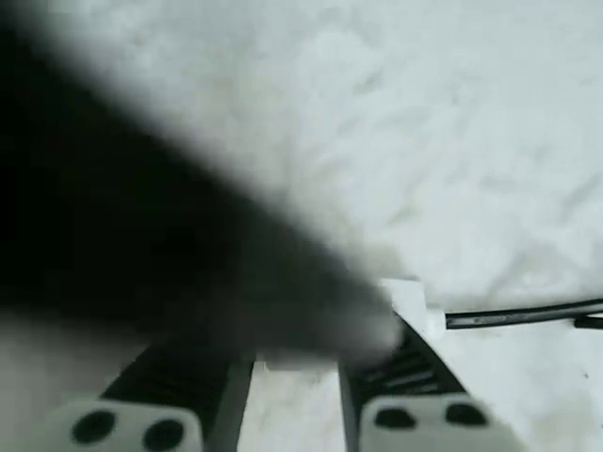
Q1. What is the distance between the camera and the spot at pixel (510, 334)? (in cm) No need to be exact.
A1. 15 cm

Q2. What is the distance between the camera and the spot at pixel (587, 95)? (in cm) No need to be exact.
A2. 17 cm

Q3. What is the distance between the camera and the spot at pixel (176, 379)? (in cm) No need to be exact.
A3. 9 cm

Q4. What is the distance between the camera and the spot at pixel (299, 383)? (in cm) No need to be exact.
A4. 14 cm

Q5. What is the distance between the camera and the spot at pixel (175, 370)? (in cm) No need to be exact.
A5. 9 cm

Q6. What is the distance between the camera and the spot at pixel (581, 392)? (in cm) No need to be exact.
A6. 14 cm

